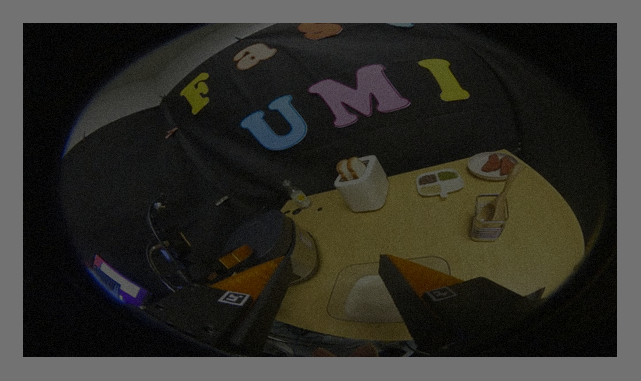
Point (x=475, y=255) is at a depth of 11.0 in.
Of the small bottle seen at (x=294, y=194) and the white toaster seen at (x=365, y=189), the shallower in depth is the white toaster.
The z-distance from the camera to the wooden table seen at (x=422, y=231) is 17.4 in.
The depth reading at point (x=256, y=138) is 36.0 in.
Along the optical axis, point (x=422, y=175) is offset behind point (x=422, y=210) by 5.1 in.
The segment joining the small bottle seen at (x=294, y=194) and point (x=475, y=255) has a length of 31.8 in.
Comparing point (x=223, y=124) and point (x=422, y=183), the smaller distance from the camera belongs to point (x=422, y=183).
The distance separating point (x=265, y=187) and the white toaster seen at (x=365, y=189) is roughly 26.9 in.
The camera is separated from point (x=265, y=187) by 42.0 in.
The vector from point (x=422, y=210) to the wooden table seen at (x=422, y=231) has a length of 3.8 in.
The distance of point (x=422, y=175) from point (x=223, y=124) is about 41.6 in.
